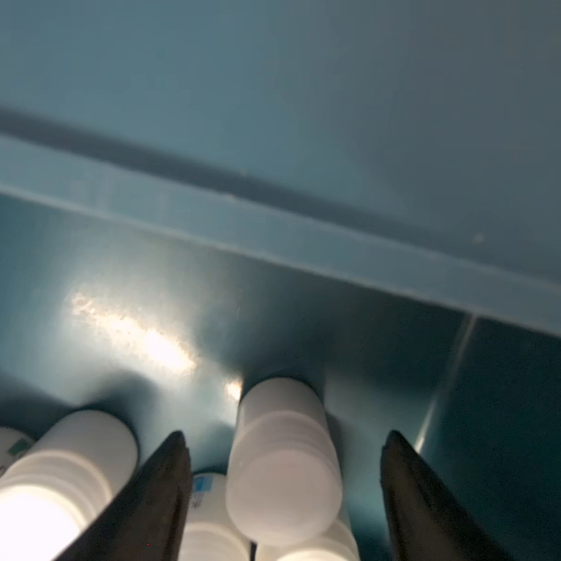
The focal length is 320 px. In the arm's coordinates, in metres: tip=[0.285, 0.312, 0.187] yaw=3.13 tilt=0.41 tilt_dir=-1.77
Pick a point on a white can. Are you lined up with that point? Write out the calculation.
White can: pixel (283, 475)
Going straight down, the gripper lands at: (282, 454)
Offset right in the picture ~ 0.000 m
Offset up in the picture ~ -0.001 m
Picture right, in the arm's axes = (cos(yaw), sin(yaw)) = (cos(3.13), sin(3.13)) = (-1.000, 0.012)
Picture up, in the arm's axes = (-sin(yaw), cos(yaw)) = (-0.012, -1.000)
Move = offset right * picture right + offset up * picture up = 0.000 * (-1.000, 0.012) + (-0.001) * (-0.012, -1.000) = (0.000, 0.001) m
Goal = tip + move = (0.285, 0.312) + (0.000, 0.001) = (0.285, 0.313) m
Distance to move = sqrt(0.000**2 + 0.001**2) = 0.001 m
Lined up (within 0.02 m)? 0.001 < 0.02, so yes
